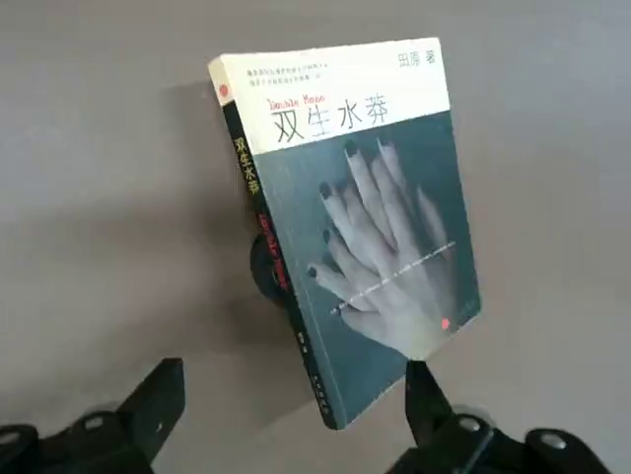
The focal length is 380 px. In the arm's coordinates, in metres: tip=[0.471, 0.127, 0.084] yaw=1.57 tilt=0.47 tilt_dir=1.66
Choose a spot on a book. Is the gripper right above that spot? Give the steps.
Book: pixel (351, 216)
Where the gripper would land: (242, 315)
Offset right in the image ~ 0.061 m
Offset up in the image ~ 0.059 m
Image right, in the arm's axes = (cos(yaw), sin(yaw)) = (cos(1.57), sin(1.57)) = (0.001, 1.000)
Image up, in the arm's axes = (-sin(yaw), cos(yaw)) = (-1.000, 0.001)
Move = offset right * image right + offset up * image up = 0.061 * (0.001, 1.000) + 0.059 * (-1.000, 0.001) = (-0.059, 0.061) m
New position = tip + move = (0.471, 0.127) + (-0.059, 0.061) = (0.412, 0.188) m
Distance to move = sqrt((-0.059)**2 + 0.061**2) = 0.085 m
Lined up (within 0.02 m)? 0.085 >= 0.02, so no
